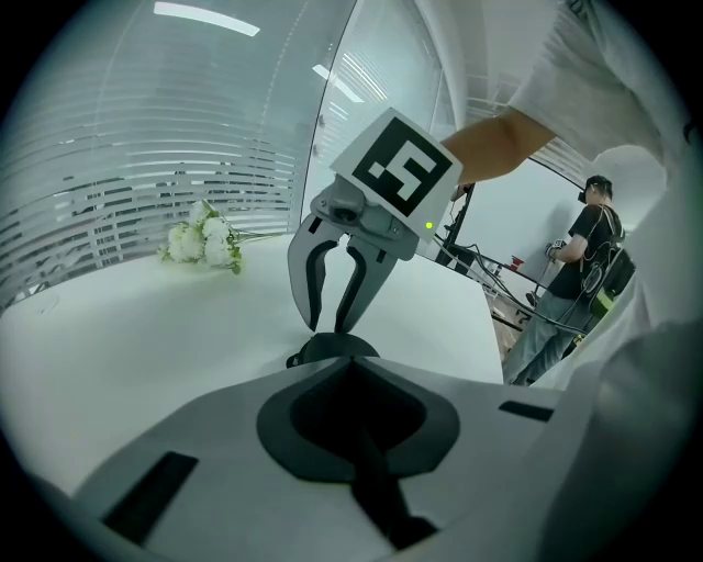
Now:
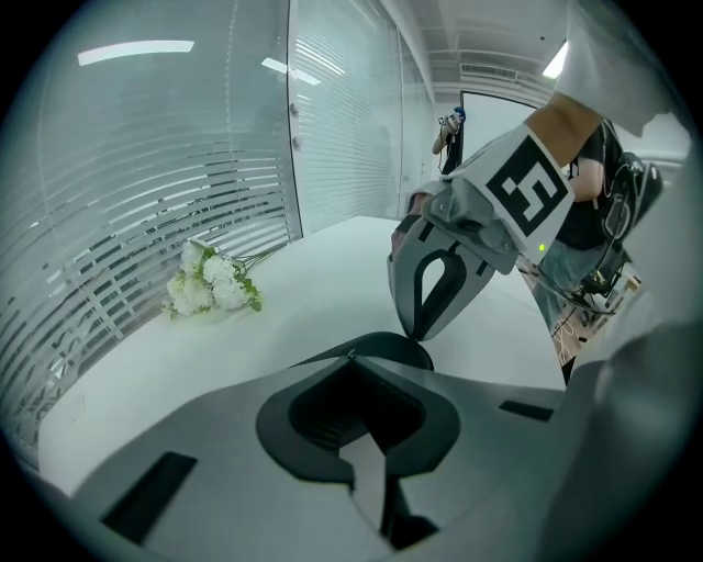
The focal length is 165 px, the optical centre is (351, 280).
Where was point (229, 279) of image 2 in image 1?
[221, 238]
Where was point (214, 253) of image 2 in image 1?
[217, 215]
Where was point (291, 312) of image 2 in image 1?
[263, 282]
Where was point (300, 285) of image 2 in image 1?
[279, 266]
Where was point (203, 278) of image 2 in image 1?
[202, 232]
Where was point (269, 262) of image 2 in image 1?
[260, 242]
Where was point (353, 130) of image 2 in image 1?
hidden
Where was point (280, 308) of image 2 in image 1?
[255, 277]
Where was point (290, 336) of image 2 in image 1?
[253, 298]
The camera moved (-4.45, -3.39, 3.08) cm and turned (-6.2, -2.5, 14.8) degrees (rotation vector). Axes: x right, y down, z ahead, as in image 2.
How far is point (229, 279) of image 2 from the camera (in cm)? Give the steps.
Same point in image 1: (221, 238)
Lens distortion: too large to triangulate
Depth ≈ 18.7 cm
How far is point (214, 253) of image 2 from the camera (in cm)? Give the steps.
Same point in image 1: (217, 215)
Lens distortion: too large to triangulate
Depth ≈ 19.3 cm
